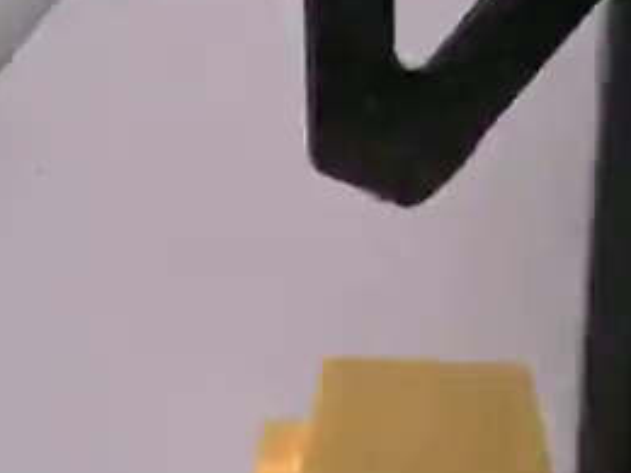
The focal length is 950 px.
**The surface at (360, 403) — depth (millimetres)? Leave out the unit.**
80

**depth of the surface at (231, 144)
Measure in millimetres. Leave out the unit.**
347

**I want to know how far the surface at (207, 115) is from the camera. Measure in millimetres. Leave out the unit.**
358

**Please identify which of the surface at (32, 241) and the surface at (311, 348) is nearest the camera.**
surface at (311, 348)

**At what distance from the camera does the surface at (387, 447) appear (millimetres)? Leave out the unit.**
75

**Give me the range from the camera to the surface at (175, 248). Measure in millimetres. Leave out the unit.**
340

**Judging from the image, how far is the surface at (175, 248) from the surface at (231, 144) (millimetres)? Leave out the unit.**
43

